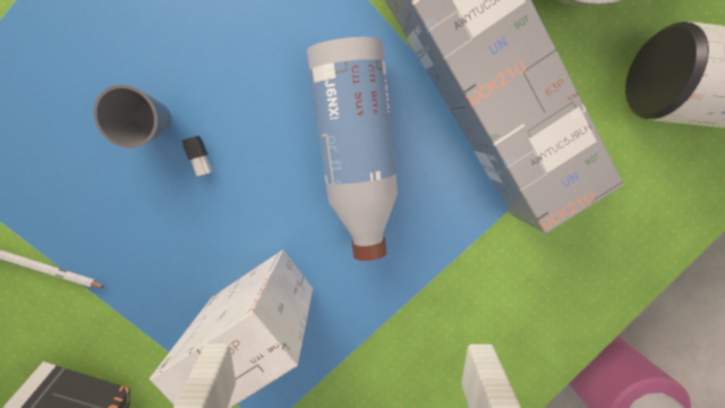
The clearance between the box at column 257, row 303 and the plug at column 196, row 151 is 9.5 cm.
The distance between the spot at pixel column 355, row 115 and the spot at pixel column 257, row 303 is 14.9 cm.
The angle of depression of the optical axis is 77°.
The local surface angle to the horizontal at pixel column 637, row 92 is 90°.
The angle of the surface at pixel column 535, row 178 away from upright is 90°.
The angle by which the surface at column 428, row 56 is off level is 90°.
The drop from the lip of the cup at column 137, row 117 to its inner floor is 3.9 cm.
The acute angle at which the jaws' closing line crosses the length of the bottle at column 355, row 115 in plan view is 82°.
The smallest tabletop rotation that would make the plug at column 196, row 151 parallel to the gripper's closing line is 73°.
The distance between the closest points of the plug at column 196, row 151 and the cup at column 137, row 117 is 1.4 cm.
